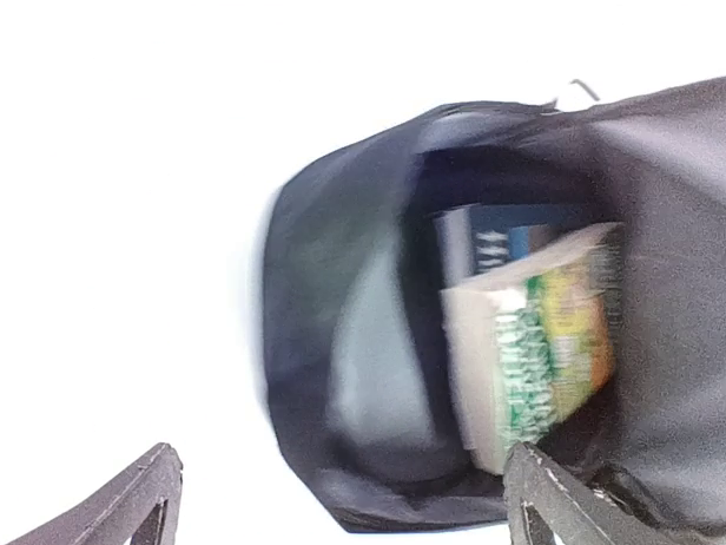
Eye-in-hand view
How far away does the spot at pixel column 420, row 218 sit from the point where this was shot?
around 25.6 centimetres
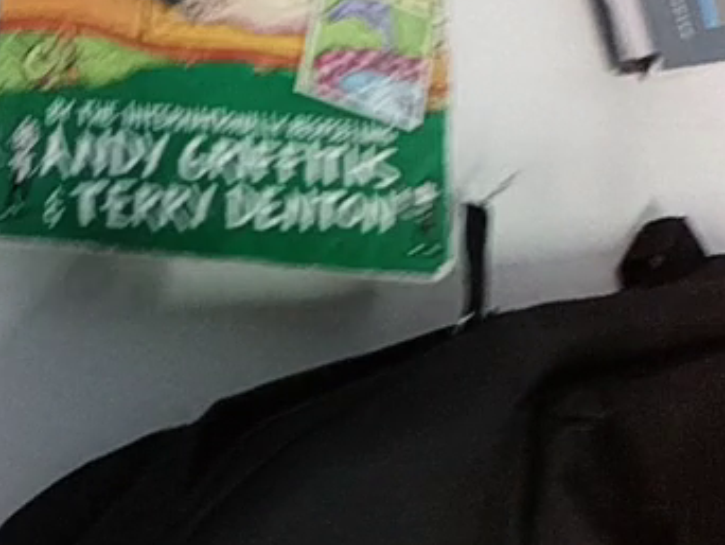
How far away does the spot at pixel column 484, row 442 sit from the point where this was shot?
around 21.0 centimetres
